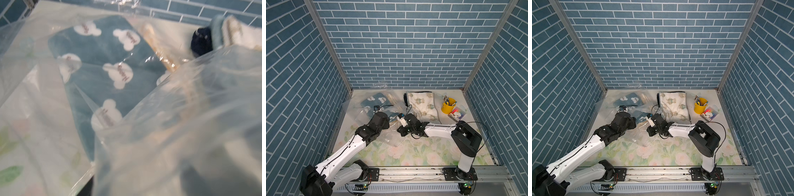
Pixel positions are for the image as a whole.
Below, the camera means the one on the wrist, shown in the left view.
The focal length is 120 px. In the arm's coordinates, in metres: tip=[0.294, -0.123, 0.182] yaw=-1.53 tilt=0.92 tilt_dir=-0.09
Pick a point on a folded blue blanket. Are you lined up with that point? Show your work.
Folded blue blanket: at (104, 58)
Where the gripper would land if lowered straight down: (132, 159)
Gap right in the image ≈ -0.083 m
Gap up in the image ≈ 0.219 m
Image right, in the arm's axes = (cos(yaw), sin(yaw)) = (cos(-1.53), sin(-1.53)) = (0.041, -0.999)
Image up, in the arm's axes = (-sin(yaw), cos(yaw)) = (0.999, 0.041)
Move = gap right * image right + gap up * image up = -0.083 * (0.041, -0.999) + 0.219 * (0.999, 0.041) = (0.215, 0.092) m
Target = tip + move = (0.294, -0.123) + (0.215, 0.092) = (0.509, -0.031) m
Length of the move = sqrt(0.215^2 + 0.092^2) = 0.234 m
Lined up (within 0.02 m)? 0.234 >= 0.02, so no
